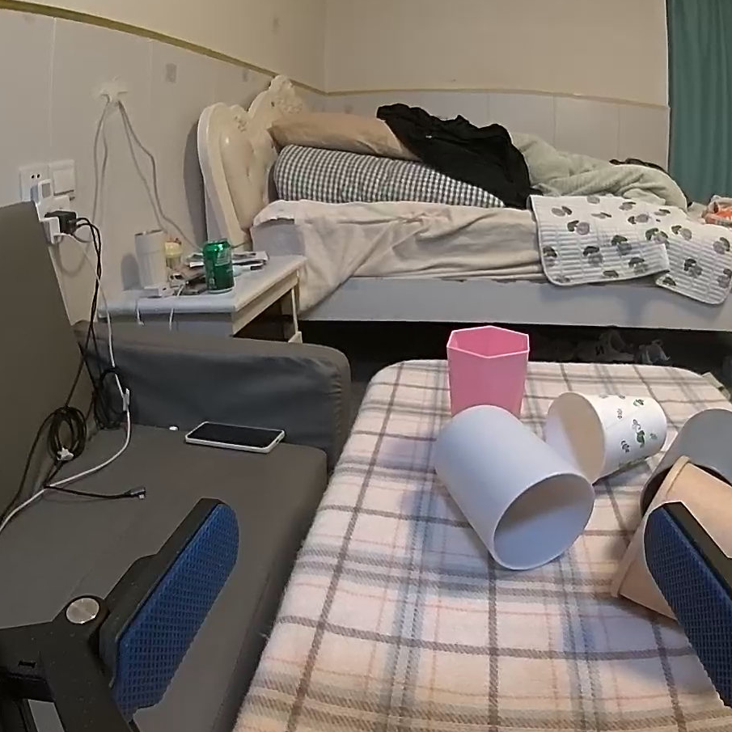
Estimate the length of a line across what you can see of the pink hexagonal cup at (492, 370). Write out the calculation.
Real span ≈ 5.8 cm
Edges: (448, 369), (526, 372)
Span in the image = √((526 − 448)² + (372 − 369)²) = 78 px
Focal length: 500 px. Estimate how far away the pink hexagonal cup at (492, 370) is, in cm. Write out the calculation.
Depth = focal length × real span / span in the image = 500 × 5.8 / 78 = 37.2 cm
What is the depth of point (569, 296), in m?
1.461
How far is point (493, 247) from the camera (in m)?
1.447
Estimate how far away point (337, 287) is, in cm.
148.4
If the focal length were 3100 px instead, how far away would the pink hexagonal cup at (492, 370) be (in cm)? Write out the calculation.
Depth = focal length × real span / span in the image = 3100 × 5.8 / 78 = 230.5 cm
